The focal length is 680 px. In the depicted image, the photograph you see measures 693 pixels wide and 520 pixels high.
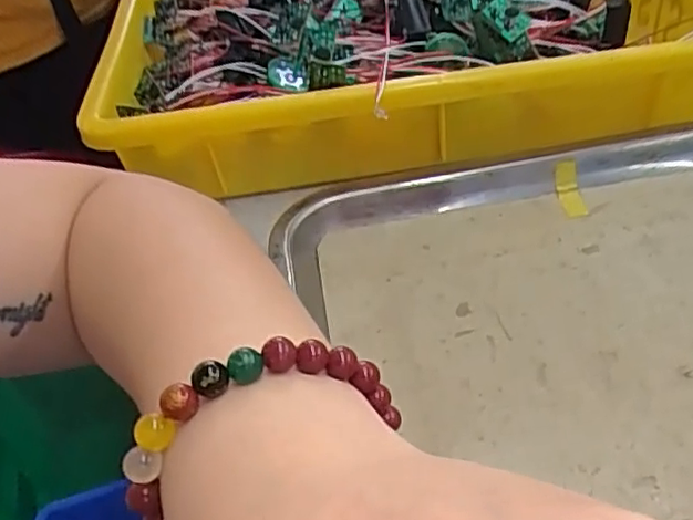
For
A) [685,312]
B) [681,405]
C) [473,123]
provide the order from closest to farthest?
1. [681,405]
2. [685,312]
3. [473,123]

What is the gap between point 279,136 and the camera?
0.363 metres

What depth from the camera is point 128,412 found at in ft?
3.827

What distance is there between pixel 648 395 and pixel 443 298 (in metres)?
0.100

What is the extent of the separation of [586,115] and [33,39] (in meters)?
0.724

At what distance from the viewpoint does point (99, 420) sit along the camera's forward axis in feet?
3.725

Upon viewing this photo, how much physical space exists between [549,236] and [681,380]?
0.332 ft

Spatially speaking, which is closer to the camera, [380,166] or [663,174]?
[663,174]

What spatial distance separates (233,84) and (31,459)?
855mm

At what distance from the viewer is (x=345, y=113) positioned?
35.3cm

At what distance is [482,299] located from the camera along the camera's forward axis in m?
0.315

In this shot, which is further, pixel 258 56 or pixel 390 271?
pixel 258 56

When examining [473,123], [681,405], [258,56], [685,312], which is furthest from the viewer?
[258,56]

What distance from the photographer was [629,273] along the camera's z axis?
31.1cm

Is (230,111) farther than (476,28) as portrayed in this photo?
No

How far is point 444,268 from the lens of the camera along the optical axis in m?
0.332

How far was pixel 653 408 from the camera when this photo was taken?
25.7cm

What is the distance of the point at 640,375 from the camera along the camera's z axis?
0.269 m

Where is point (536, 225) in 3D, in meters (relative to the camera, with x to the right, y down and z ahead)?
(0.098, -0.018, 0.343)

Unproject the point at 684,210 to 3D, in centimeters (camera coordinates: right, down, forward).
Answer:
(17.5, -2.6, 33.8)

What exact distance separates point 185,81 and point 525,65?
19.7 cm

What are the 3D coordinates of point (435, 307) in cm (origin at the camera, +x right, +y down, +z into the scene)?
(4.2, 2.2, 31.3)
